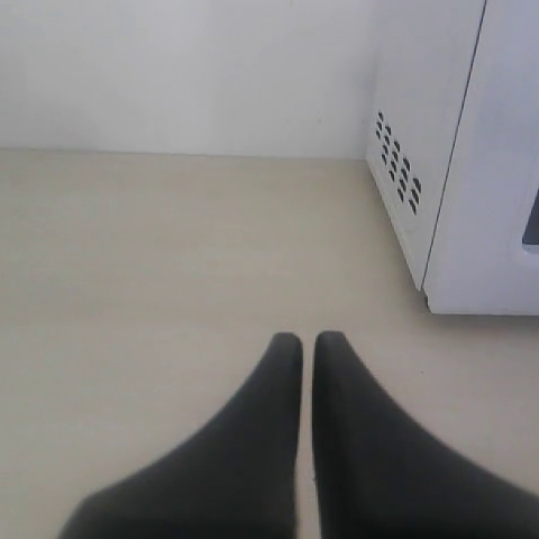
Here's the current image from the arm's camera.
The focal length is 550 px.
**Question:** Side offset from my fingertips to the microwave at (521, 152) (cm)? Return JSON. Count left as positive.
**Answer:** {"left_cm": -12.5}

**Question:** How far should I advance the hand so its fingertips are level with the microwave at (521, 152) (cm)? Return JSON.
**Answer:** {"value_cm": 23.6}

